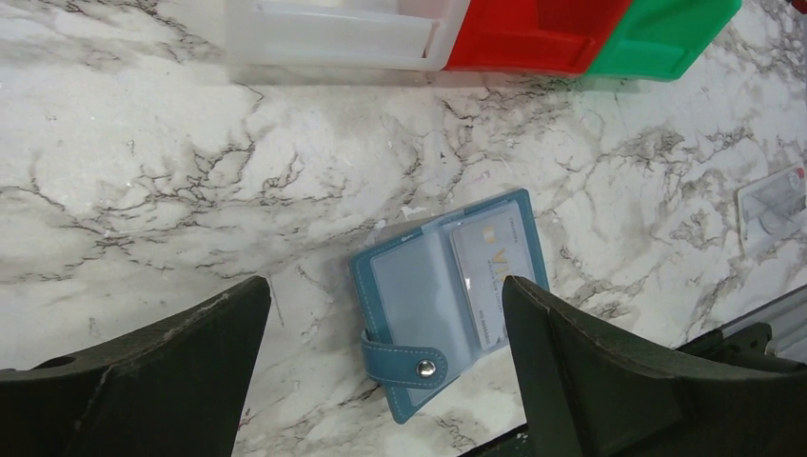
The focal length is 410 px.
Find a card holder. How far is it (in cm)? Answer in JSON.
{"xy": [427, 349], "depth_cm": 20.6}
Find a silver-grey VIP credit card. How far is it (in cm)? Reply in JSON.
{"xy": [488, 240], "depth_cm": 28.0}
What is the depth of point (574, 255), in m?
0.340
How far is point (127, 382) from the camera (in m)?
0.071
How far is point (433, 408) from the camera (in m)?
0.278
